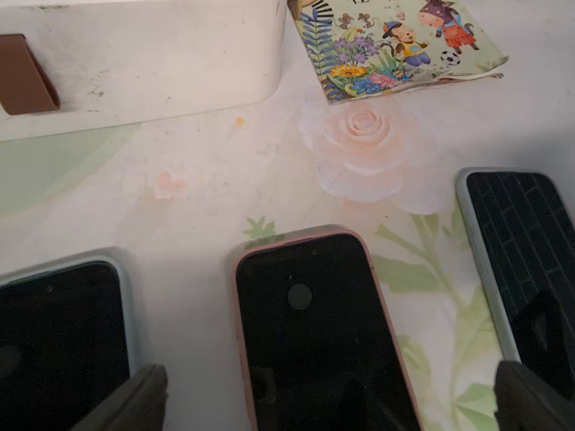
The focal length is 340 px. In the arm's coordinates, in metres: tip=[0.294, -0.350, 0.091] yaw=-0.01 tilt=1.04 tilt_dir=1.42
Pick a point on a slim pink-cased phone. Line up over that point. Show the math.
Slim pink-cased phone: at (309, 235)
Going straight down, the gripper lands at: (293, 381)
Gap right in the image ≈ 0.006 m
Gap up in the image ≈ 0.068 m
Image right, in the arm's axes = (cos(yaw), sin(yaw)) = (cos(-0.01), sin(-0.01)) = (1.000, -0.010)
Image up, in the arm's axes = (-sin(yaw), cos(yaw)) = (0.010, 1.000)
Move = gap right · image right + gap up · image up = 0.006 · (1.000, -0.010) + 0.068 · (0.010, 1.000) = (0.007, 0.068) m
New position = tip + move = (0.294, -0.350) + (0.007, 0.068) = (0.301, -0.282) m
Length of the move = √(0.007² + 0.068²) = 0.068 m
Lined up before the move (within 0.02 m)? 0.068 ≥ 0.02, so no
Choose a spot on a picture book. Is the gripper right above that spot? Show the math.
Picture book: at (390, 35)
Going straight down, the gripper lands at: (293, 381)
Gap right in the image ≈ 0.072 m
Gap up in the image ≈ 0.245 m
Image right, in the arm's axes = (cos(yaw), sin(yaw)) = (cos(-0.01), sin(-0.01)) = (1.000, -0.010)
Image up, in the arm's axes = (-sin(yaw), cos(yaw)) = (0.010, 1.000)
Move = gap right · image right + gap up · image up = 0.072 · (1.000, -0.010) + 0.245 · (0.010, 1.000) = (0.074, 0.244) m
New position = tip + move = (0.294, -0.350) + (0.074, 0.244) = (0.368, -0.106) m
Length of the move = √(0.074² + 0.244²) = 0.255 m
Lined up (within 0.02 m)? 0.255 ≥ 0.02, so no
